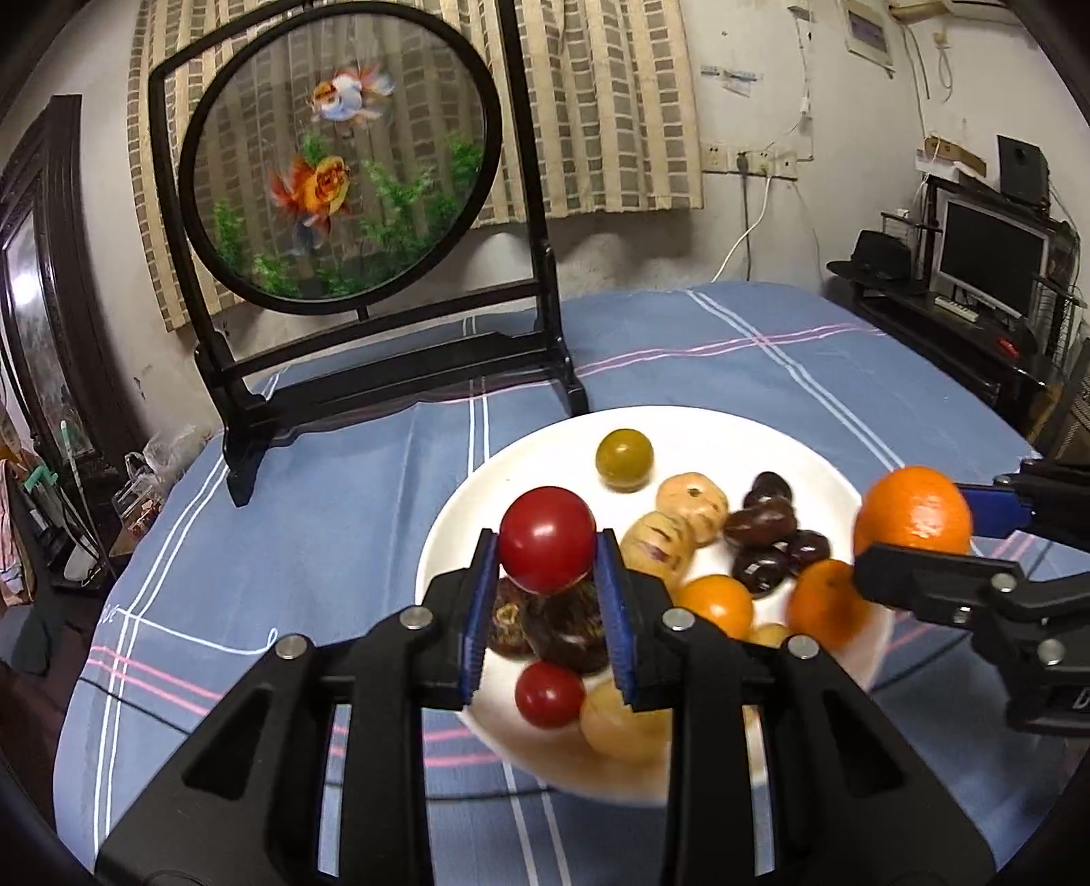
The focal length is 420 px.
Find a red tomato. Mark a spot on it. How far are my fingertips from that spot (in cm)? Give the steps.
Where the fingertips would meet: at (543, 541), depth ≈ 13.1 cm
Red tomato: at (547, 539), depth ≈ 10.8 cm
Forward = object depth − fingertip depth = 10.8 − 13.1 = -2.3 cm
Right of the fingertips ≈ 0.1 cm
Down from the fingertips ≈ -0.6 cm
Total distance = √(forward² + right² + down²) = √((-2.3)² + 0.1² + (-0.6)²) = 2.4 cm
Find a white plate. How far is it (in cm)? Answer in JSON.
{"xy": [781, 442], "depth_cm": 25.3}
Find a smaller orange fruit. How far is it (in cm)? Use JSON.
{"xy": [828, 604], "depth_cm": 14.5}
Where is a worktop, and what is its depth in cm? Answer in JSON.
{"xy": [306, 512], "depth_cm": 29.5}
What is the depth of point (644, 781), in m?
0.113
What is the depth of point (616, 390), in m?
0.382
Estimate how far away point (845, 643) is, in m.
0.139
